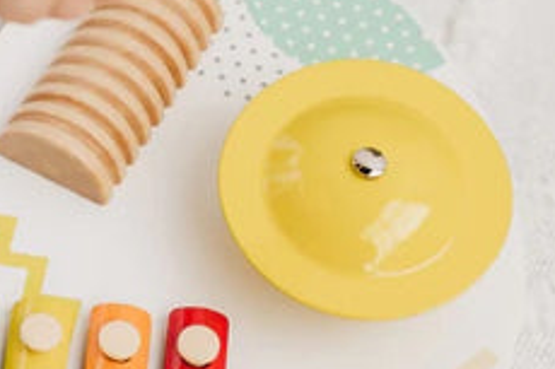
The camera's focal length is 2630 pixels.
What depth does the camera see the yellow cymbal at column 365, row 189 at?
87 centimeters
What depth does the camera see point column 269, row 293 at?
89 centimeters
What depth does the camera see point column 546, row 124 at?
101 centimeters
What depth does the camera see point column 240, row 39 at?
95 centimeters
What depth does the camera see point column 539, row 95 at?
101 centimeters
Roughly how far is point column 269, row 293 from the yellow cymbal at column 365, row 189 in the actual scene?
5 centimeters
